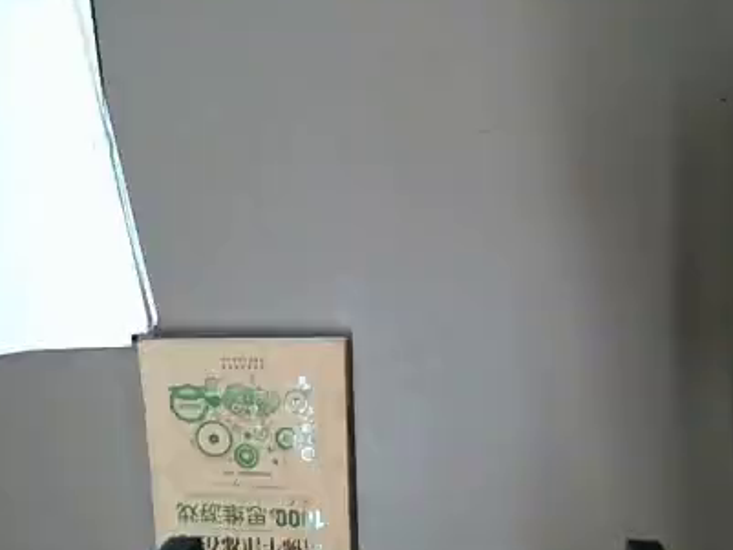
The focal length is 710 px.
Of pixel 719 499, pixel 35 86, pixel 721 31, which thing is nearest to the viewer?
pixel 721 31

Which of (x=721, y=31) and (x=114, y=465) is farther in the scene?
(x=114, y=465)

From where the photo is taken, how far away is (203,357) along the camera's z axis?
1.978 ft

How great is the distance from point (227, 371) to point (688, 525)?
41.0cm

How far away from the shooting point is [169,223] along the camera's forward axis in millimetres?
610

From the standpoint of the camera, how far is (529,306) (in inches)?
22.35

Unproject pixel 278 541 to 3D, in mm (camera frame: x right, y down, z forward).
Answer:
(-75, 230, 609)

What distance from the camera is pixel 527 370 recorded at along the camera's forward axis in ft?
1.880

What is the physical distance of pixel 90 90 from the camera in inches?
24.02

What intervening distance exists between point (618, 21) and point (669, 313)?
0.232 meters

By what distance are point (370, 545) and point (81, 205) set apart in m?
0.376

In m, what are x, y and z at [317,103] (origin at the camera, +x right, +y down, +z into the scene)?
(-0.037, -0.135, 0.580)

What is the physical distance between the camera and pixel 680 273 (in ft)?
1.787

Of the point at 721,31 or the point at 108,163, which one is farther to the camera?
the point at 108,163

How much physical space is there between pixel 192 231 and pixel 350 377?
0.176 m

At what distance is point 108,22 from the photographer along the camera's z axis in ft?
1.977

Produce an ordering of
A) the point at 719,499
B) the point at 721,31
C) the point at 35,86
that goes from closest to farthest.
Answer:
the point at 721,31 < the point at 719,499 < the point at 35,86

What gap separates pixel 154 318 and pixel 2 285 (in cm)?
13.4

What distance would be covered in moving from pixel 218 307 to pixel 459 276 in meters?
0.203

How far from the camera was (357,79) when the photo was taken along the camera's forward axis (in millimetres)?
573

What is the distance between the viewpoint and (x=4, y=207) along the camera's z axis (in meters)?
0.632

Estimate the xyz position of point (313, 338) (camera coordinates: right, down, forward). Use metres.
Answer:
(-0.042, 0.053, 0.585)
